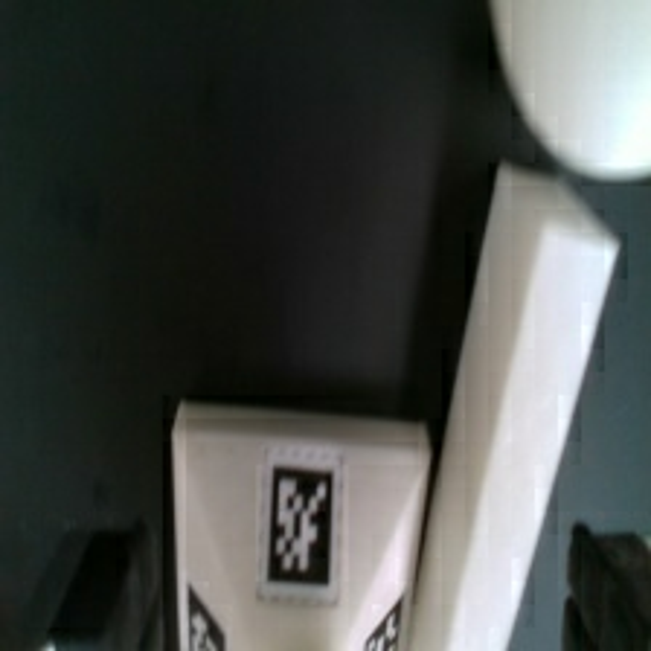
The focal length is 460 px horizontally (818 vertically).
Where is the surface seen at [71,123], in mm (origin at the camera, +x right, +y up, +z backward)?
(-74, 32, -132)

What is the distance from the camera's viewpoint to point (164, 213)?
141mm

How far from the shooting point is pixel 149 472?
0.16 metres

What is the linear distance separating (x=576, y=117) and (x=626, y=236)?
72 mm

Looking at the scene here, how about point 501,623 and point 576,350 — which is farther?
point 501,623

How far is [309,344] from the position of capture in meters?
0.15

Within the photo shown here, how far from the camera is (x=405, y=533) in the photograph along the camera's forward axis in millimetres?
160

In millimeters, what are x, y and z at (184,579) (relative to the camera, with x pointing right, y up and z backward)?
(-50, -50, -158)

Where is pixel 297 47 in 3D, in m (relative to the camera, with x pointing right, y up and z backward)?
(-0.009, 0.043, -0.130)

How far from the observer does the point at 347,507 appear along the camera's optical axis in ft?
0.51

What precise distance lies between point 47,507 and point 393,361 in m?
0.13

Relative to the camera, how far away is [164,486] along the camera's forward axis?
16.6cm

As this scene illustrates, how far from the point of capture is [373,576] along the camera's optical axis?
0.518ft

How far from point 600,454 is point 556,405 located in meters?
0.06

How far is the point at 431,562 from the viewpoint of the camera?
162mm

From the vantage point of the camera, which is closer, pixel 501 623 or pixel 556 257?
pixel 556 257

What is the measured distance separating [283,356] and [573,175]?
0.321 feet

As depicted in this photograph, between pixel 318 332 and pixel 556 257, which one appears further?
pixel 318 332

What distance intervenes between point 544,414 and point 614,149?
5.0 centimetres

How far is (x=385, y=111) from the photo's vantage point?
135 millimetres

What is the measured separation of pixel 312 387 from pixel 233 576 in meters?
0.04
